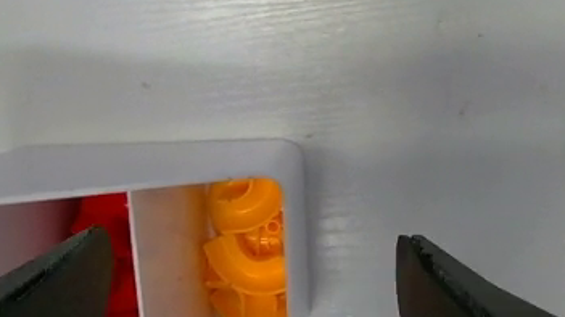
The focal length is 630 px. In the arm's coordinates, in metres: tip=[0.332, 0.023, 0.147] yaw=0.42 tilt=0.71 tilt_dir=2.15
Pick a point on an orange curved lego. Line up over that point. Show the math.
Orange curved lego: at (240, 205)
Where the gripper would land: (291, 179)
Gap right in the picture ≈ -0.028 m
Gap up in the picture ≈ -0.020 m
Picture right, in the arm's axes = (cos(yaw), sin(yaw)) = (cos(0.42), sin(0.42)) = (0.913, 0.408)
Picture up, in the arm's axes = (-sin(yaw), cos(yaw)) = (-0.408, 0.913)
Move = gap right × picture right + gap up × picture up = -0.028 × (0.913, 0.408) + (-0.020) × (-0.408, 0.913) = (-0.017, -0.030) m
New position = tip + move = (0.332, 0.023) + (-0.017, -0.030) = (0.315, -0.007) m
Distance to move = √((-0.017)² + (-0.030)²) = 0.034 m
Lined up before moving (within 0.02 m)? 0.034 ≥ 0.02, so no
